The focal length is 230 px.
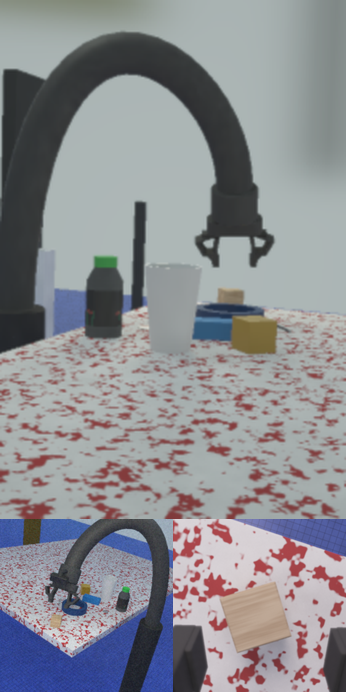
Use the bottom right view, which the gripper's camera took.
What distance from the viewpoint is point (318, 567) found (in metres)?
0.17

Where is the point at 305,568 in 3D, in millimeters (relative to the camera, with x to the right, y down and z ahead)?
(33, -27, 168)

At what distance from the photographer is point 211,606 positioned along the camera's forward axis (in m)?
0.17

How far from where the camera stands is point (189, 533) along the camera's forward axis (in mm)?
163

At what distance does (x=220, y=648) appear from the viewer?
0.561 ft

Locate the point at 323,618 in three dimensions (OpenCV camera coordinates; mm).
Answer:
(48, 9, 171)

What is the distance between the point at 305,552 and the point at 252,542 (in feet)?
0.13

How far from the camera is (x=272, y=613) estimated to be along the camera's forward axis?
0.444ft

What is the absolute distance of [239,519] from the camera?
770 millimetres

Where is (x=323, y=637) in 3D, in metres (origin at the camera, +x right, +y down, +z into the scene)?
(0.048, 0.024, 0.173)

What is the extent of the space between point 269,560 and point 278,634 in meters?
0.06

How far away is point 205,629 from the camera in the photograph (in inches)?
6.67

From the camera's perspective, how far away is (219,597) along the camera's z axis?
168 millimetres

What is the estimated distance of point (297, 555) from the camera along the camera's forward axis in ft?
0.55
